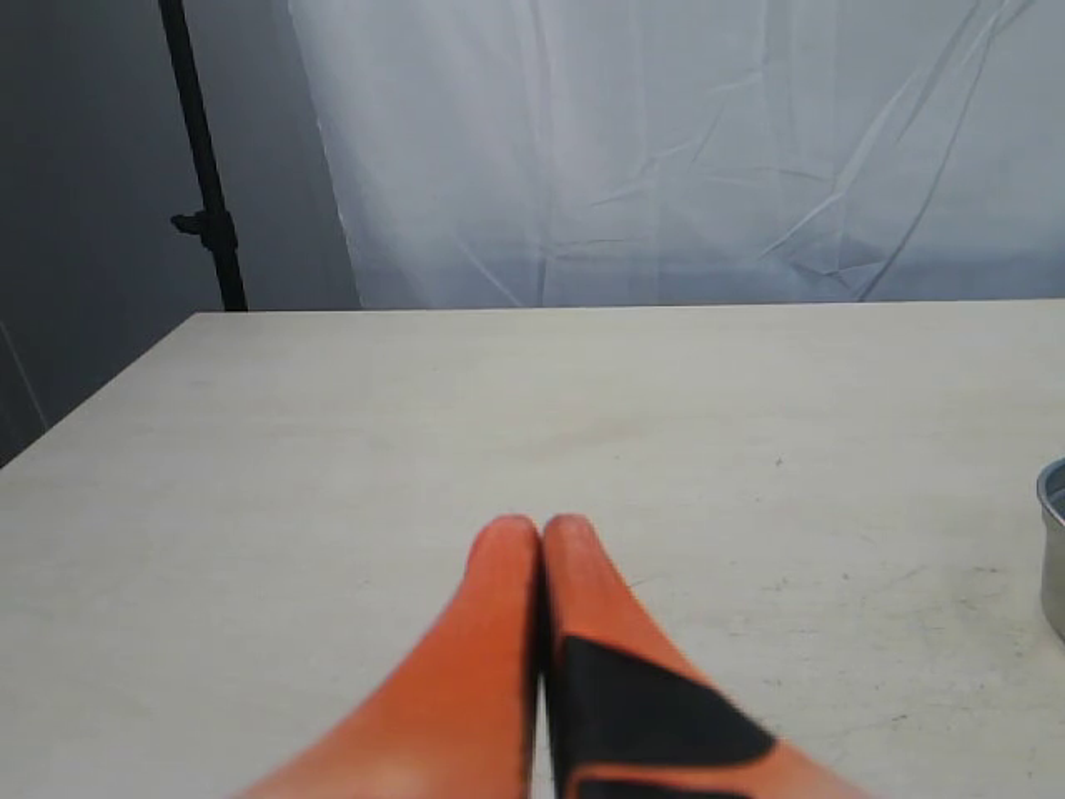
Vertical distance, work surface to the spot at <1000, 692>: 0.0 centimeters
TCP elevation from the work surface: 20.1 centimeters
